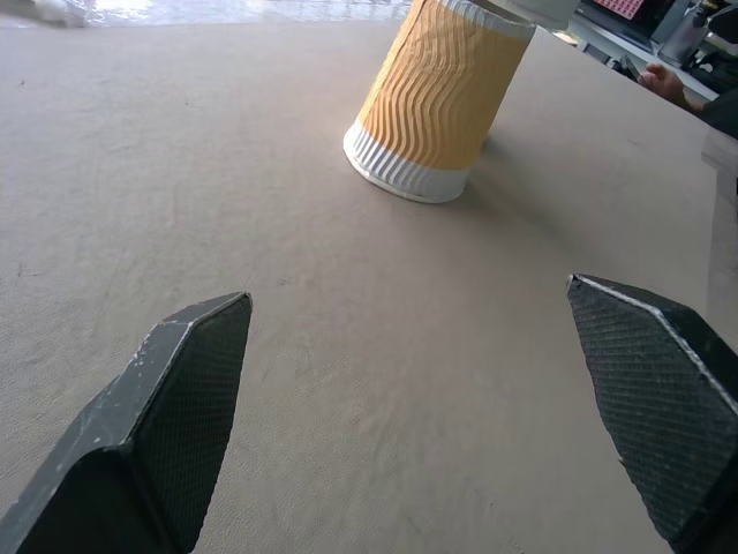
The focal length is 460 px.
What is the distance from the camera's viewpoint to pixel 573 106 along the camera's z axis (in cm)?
42.8

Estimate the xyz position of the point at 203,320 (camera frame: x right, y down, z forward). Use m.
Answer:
(-0.028, 0.007, 0.076)

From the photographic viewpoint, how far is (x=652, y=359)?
0.07m

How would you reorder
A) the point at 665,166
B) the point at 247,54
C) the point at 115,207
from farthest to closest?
the point at 665,166 > the point at 247,54 > the point at 115,207

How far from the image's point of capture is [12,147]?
0.16 m

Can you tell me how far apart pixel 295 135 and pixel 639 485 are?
19.8 centimetres

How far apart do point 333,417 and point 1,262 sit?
0.344 feet

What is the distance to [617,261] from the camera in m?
0.24

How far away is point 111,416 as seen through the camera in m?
0.06

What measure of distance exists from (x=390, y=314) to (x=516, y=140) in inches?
8.21

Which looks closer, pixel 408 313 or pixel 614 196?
pixel 408 313

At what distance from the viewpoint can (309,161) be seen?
213mm

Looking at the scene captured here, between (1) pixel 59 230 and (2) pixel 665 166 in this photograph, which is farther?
(2) pixel 665 166

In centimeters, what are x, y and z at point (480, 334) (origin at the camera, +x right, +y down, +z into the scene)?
(4.2, 2.1, 17.2)

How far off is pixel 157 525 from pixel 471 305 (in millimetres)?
140

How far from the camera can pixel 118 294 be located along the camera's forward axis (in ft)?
0.44

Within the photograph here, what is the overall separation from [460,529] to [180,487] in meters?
0.08

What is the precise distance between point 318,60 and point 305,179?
12.9 centimetres

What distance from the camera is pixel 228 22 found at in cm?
28.4

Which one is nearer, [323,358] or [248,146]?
[323,358]

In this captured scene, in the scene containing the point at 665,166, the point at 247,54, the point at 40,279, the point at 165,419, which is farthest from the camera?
the point at 665,166

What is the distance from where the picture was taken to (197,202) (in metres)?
0.17

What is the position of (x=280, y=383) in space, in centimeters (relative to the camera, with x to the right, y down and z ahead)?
(-2.6, 3.1, 13.1)
